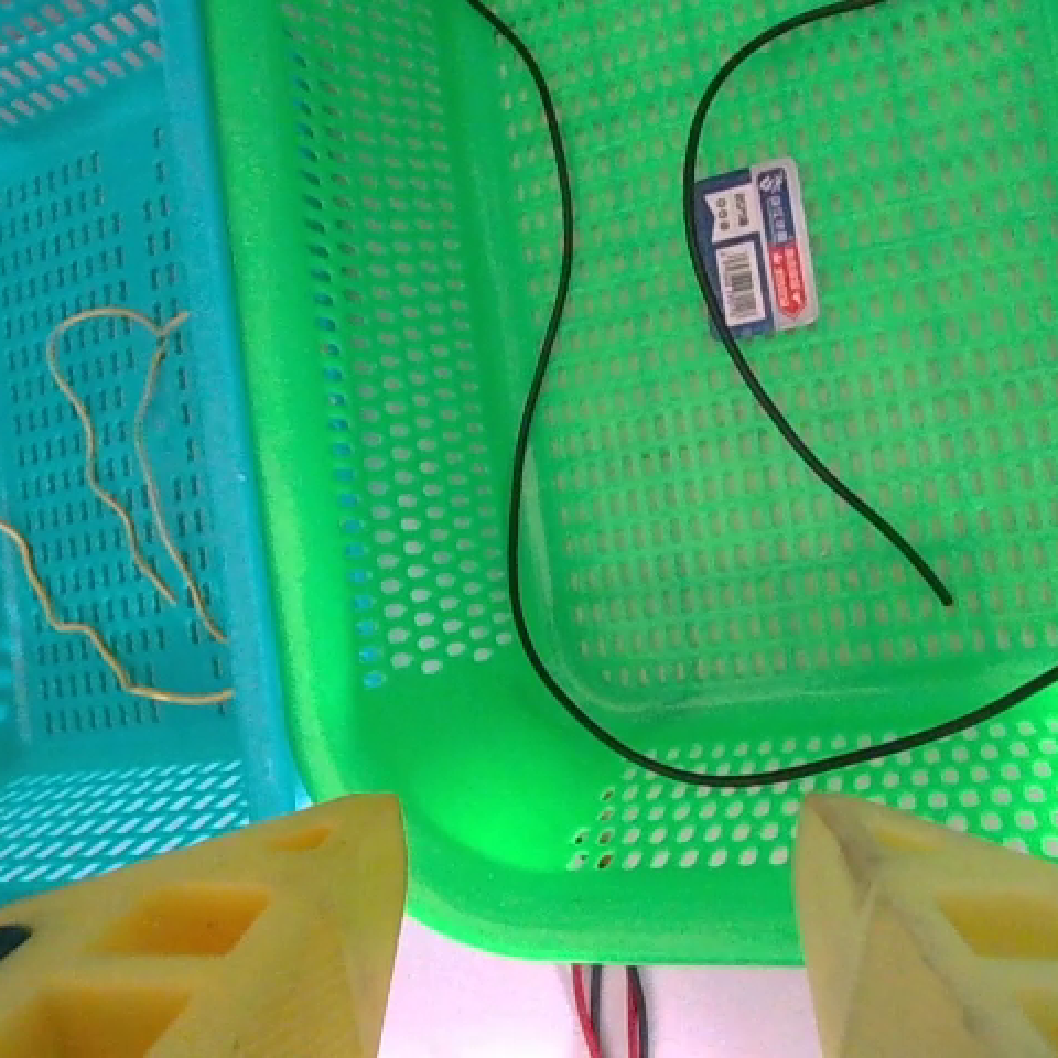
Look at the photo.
**Question:** What is the depth value of the green basket located at x=1045, y=364? A rough figure will do.
**Answer:** Estimated at 25 cm.

**Question:** Estimate the physical length of the small tag located at x=752, y=221 from the picture. A rough figure will do.
**Answer:** Best guess, 5 cm.

**Question:** I'm about to grab the small tag located at x=752, y=221. How wide is it? A rough figure will do.
**Answer:** Around 3 cm across.

